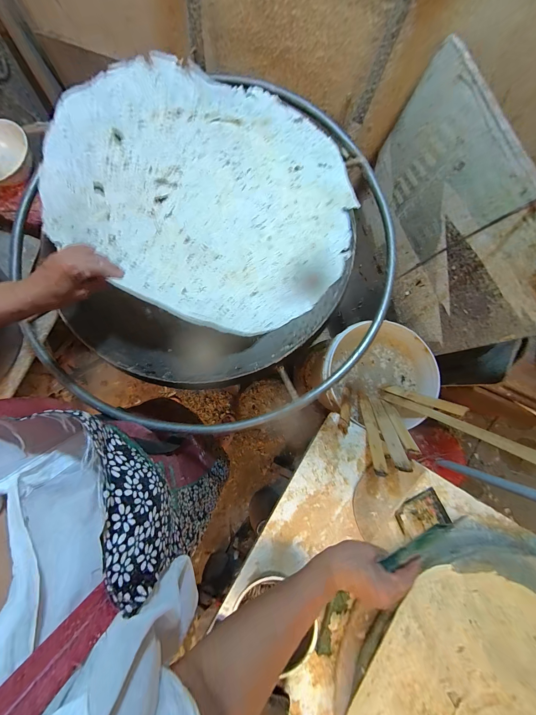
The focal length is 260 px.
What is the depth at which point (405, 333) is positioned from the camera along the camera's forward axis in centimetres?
78.1

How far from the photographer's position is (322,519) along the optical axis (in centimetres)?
62.6

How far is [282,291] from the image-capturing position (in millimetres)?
503

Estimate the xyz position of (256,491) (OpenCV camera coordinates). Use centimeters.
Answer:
(-6.1, 62.6, 127.2)

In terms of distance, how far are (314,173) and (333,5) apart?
33.2 cm

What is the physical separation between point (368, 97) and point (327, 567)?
0.924m

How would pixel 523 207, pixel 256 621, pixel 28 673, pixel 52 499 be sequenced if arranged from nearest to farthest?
pixel 28 673 → pixel 52 499 → pixel 256 621 → pixel 523 207

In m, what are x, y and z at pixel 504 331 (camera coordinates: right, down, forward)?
(0.510, -0.063, 0.580)

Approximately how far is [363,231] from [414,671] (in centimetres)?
109.7

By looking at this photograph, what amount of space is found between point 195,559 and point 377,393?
1065 millimetres

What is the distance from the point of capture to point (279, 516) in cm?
62.0

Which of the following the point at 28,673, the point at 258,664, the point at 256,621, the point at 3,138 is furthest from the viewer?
the point at 3,138

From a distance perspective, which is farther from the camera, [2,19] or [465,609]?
[2,19]

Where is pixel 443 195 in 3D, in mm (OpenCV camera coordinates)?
(409, -385, 598)

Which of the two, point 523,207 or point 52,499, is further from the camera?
point 523,207

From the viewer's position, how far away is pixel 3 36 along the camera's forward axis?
741 mm

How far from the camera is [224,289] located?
0.486 m

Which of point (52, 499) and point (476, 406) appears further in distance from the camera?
point (476, 406)

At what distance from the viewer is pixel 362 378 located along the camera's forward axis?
754mm

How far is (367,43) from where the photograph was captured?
0.528m

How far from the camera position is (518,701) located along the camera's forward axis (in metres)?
0.564

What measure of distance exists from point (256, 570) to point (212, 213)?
0.774 metres

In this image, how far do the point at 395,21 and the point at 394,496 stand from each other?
3.152ft
